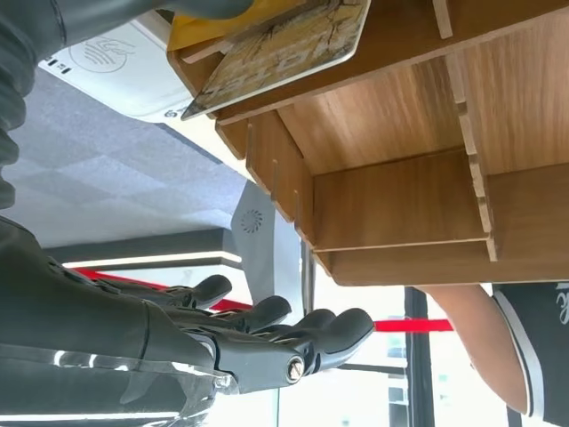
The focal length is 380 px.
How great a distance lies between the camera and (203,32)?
151mm

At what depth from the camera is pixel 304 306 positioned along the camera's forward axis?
1.510 meters

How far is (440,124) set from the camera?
0.207 meters

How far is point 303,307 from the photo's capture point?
1510 millimetres

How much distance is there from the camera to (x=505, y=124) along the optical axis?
7.79 inches

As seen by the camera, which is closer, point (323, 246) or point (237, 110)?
point (237, 110)

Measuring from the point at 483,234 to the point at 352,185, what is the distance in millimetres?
80

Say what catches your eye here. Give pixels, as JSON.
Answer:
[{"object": "white card reader", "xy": [118, 72]}, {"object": "patterned card", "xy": [280, 46]}]

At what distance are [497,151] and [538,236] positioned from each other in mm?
50

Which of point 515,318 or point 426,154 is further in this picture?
point 515,318

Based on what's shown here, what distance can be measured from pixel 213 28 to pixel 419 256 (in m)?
0.168

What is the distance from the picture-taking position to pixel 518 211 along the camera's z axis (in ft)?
0.698

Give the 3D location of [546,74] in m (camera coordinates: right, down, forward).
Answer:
(0.117, -0.062, 0.174)

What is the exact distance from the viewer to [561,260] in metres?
0.195

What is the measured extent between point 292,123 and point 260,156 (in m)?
0.038

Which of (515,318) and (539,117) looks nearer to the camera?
(539,117)

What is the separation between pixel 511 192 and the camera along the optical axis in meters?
0.218

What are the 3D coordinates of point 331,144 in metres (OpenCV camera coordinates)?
(0.028, -0.042, 0.234)
